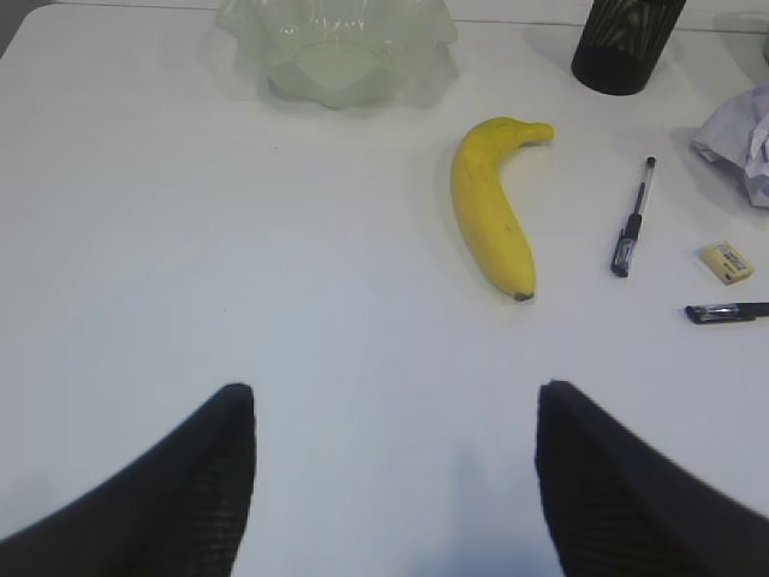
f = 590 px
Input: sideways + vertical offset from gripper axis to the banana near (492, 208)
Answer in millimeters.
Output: right 75, down 44
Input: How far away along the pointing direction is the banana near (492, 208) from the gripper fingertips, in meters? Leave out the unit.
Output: 0.325
